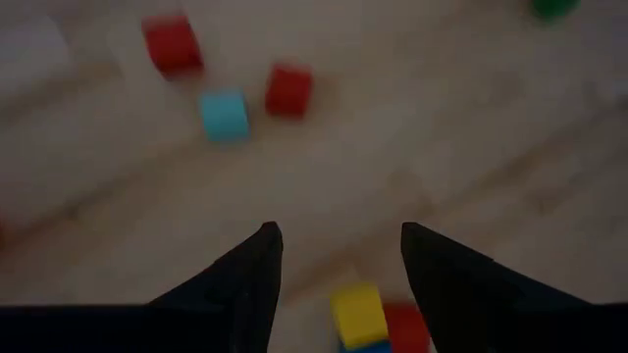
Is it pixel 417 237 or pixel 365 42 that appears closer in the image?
pixel 417 237

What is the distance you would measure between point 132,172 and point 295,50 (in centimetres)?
15.4

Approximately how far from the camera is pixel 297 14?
0.257 m

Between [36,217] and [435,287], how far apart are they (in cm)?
26.1

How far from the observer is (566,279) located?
260 mm

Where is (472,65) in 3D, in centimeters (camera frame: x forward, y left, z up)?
(27.2, -13.5, 10.0)

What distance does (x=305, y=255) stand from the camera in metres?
0.236

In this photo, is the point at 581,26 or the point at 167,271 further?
the point at 581,26

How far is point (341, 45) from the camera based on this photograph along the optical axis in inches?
10.20

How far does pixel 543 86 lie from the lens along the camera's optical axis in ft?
0.915

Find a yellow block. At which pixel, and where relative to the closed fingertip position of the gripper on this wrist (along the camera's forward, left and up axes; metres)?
(358, 314), offset (0.096, -0.017, -0.068)

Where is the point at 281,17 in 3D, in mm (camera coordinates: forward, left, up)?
(255, 29, 132)

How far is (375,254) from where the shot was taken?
24.3 cm

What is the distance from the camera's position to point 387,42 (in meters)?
0.265

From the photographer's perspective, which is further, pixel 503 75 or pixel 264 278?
pixel 503 75

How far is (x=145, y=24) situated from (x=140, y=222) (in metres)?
0.150

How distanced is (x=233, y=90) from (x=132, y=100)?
0.240ft

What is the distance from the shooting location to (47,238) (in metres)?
0.216
